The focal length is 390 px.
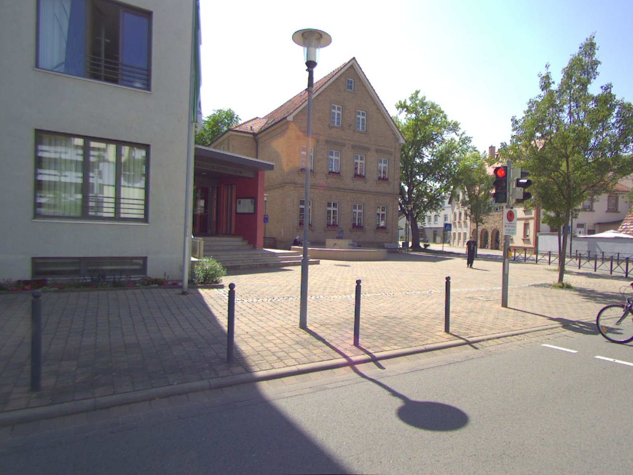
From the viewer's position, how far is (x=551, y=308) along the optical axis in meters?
8.40

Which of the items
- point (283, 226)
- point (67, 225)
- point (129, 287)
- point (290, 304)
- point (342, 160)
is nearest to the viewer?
point (290, 304)

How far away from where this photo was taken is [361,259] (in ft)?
64.4

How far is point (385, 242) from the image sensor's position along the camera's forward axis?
1370 inches

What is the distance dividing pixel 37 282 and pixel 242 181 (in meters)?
10.8

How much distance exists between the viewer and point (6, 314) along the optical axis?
20.2 feet

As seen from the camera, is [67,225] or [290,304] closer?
[290,304]

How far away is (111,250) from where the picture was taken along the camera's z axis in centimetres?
990

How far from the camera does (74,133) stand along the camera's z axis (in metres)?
9.59

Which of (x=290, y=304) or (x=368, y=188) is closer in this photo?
(x=290, y=304)

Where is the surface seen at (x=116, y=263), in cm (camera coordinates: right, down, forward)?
(-522, 64, 1050)

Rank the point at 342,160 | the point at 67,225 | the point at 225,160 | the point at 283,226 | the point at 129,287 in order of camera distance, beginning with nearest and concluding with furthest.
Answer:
the point at 129,287, the point at 67,225, the point at 225,160, the point at 283,226, the point at 342,160

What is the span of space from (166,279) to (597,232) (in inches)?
1493

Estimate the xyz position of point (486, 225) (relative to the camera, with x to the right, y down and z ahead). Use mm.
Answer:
(24225, -1583, 54284)

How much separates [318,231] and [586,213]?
32.2 meters

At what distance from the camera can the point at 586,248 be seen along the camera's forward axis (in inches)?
1360

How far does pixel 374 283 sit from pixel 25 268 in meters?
8.53

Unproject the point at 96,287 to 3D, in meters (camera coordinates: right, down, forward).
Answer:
(-4.61, 1.00, 8.43)

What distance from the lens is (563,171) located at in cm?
1261

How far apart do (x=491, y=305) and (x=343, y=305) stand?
3406 mm

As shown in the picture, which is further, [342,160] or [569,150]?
[342,160]

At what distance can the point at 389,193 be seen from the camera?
34921mm

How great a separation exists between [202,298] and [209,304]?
0.62 meters
